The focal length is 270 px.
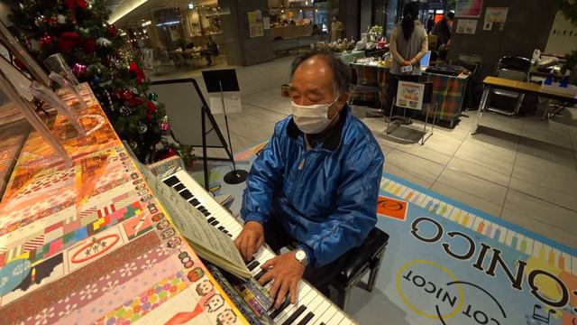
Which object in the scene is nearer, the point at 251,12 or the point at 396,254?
the point at 396,254

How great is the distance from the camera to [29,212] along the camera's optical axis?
0.84 m

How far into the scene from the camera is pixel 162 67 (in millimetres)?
10477

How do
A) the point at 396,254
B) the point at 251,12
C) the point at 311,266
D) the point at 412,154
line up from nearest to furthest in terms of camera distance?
the point at 311,266 → the point at 396,254 → the point at 412,154 → the point at 251,12

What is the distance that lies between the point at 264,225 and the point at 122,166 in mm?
847

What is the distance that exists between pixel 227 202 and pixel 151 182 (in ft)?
5.69

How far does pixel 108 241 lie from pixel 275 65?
10.1m

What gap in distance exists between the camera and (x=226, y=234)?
1.23 meters

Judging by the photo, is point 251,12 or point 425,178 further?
point 251,12

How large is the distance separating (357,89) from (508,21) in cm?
283

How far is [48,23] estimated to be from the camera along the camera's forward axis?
2127 millimetres

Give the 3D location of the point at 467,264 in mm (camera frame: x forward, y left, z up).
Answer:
(2102, -1417, -803)

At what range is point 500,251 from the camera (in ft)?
7.18

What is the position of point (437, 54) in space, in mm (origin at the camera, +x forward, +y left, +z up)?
(6727, -3781, 2730)

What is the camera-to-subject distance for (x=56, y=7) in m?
2.19

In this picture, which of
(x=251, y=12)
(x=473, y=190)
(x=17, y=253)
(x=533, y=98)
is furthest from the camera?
(x=251, y=12)

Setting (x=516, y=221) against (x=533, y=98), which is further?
(x=533, y=98)

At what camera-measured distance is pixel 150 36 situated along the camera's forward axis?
10430 mm

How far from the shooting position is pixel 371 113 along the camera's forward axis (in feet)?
17.0

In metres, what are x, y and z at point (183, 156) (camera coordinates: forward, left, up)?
(3.25, 1.29, 0.07)

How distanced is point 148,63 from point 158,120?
94 cm

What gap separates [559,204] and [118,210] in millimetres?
3818

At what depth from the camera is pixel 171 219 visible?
2.55ft
